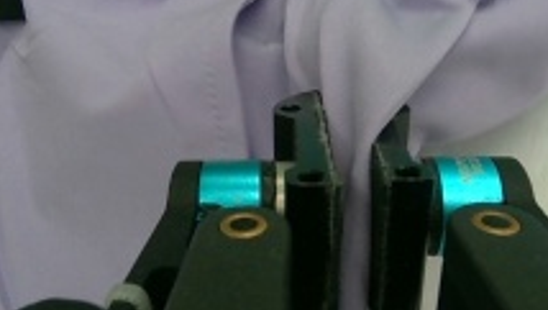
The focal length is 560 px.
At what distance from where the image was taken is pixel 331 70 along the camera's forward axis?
11.8cm

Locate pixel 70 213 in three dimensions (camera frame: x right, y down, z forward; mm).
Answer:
(-53, 15, 146)

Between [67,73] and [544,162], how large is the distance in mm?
124

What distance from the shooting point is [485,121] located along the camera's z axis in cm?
13.6

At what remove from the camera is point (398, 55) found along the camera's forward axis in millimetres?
116

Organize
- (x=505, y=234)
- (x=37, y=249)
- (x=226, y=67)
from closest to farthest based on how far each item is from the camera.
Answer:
(x=505, y=234), (x=226, y=67), (x=37, y=249)

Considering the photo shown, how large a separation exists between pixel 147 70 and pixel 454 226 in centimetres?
9.1

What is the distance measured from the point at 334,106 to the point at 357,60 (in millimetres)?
13

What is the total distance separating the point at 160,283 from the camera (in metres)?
0.073

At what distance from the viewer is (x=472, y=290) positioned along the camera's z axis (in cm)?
6.6

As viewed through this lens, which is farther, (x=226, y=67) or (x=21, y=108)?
(x=21, y=108)

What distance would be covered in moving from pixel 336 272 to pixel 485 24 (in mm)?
74

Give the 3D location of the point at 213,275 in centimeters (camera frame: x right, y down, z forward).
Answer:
(-0.7, 1.4, 6.4)

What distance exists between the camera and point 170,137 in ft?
0.435

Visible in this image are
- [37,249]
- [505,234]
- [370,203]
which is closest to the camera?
[505,234]

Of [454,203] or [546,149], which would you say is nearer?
[454,203]

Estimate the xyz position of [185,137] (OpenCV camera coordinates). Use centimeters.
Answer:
(-2.1, -0.4, 13.1)

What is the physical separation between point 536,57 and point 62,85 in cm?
11.8

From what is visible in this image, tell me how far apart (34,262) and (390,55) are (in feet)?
0.359

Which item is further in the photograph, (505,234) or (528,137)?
(528,137)

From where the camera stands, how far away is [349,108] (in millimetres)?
111

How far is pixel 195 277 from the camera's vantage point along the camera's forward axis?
6.3 centimetres

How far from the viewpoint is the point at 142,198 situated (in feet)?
0.447
